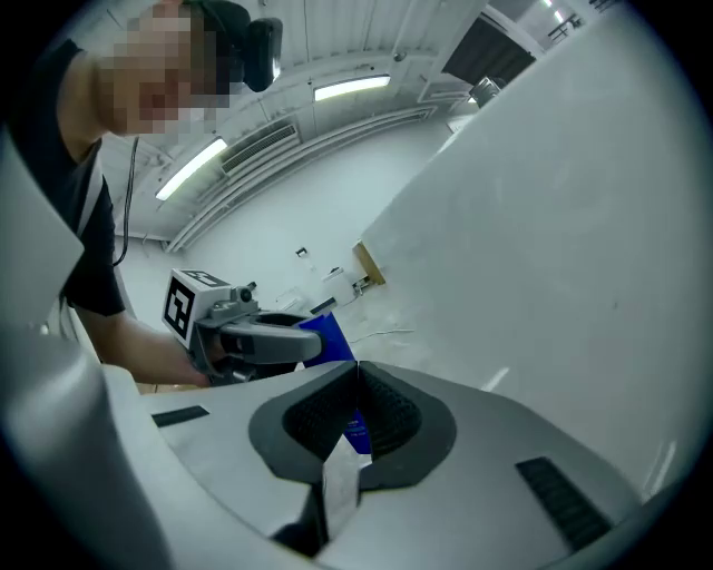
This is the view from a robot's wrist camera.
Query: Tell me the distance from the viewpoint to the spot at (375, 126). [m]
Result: Roughly 2.7 m.
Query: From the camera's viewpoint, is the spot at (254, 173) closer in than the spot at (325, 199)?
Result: Yes.
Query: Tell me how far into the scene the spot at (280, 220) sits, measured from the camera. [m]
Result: Roughly 2.9 m.
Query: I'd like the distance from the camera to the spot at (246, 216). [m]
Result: Roughly 2.8 m.
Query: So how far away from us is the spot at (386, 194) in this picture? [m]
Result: Roughly 3.1 m.
